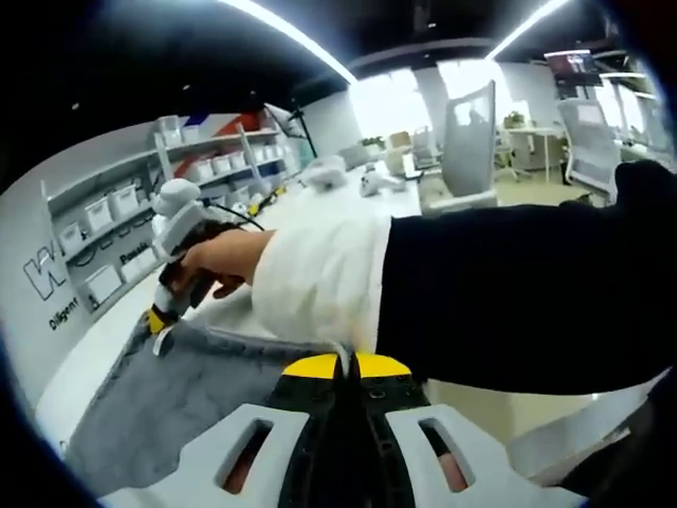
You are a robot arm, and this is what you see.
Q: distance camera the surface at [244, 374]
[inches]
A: 5.5 in.
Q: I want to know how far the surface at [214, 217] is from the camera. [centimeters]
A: It's roughly 20.5 cm from the lens.
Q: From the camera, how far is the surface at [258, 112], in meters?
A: 4.206 m from the camera.
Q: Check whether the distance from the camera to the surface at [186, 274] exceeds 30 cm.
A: Nope.
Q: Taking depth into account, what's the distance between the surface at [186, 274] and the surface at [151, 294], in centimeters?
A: Roughly 48.3 cm in a straight line.
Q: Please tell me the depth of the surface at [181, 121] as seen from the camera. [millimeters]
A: I'd say 2476 mm.
